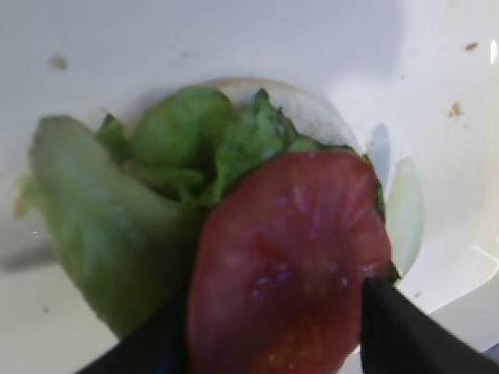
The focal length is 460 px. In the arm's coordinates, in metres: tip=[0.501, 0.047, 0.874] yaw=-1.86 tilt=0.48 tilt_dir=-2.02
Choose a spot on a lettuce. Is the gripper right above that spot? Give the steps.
Lettuce: at (94, 237)
Spot straight below the gripper: (288, 312)
Error right in the image: about -0.042 m
Error up in the image: about 0.028 m
Image right, in the arm's axes = (cos(yaw), sin(yaw)) = (cos(-1.86), sin(-1.86)) = (-0.285, -0.958)
Image up, in the arm's axes = (-sin(yaw), cos(yaw)) = (0.958, -0.285)
Move = error right * image right + error up * image up = -0.042 * (-0.285, -0.958) + 0.028 * (0.958, -0.285) = (0.039, 0.032) m
Target = tip + move = (0.501, 0.047) + (0.039, 0.032) = (0.540, 0.079) m
Length of the move = sqrt(0.039^2 + 0.032^2) = 0.050 m
Lined up (within 0.02 m)? 0.050 >= 0.02, so no
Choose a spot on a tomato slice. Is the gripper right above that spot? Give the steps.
Tomato slice: at (283, 283)
Spot straight below the gripper: (288, 312)
Error right in the image: about -0.006 m
Error up in the image: about 0.018 m
Image right, in the arm's axes = (cos(yaw), sin(yaw)) = (cos(-1.86), sin(-1.86)) = (-0.285, -0.958)
Image up, in the arm's axes = (-sin(yaw), cos(yaw)) = (0.958, -0.285)
Move = error right * image right + error up * image up = -0.006 * (-0.285, -0.958) + 0.018 * (0.958, -0.285) = (0.019, 0.001) m
Target = tip + move = (0.501, 0.047) + (0.019, 0.001) = (0.520, 0.048) m
Length of the move = sqrt(0.019^2 + 0.001^2) = 0.019 m
Lined up (within 0.02 m)? 0.019 < 0.02, so yes
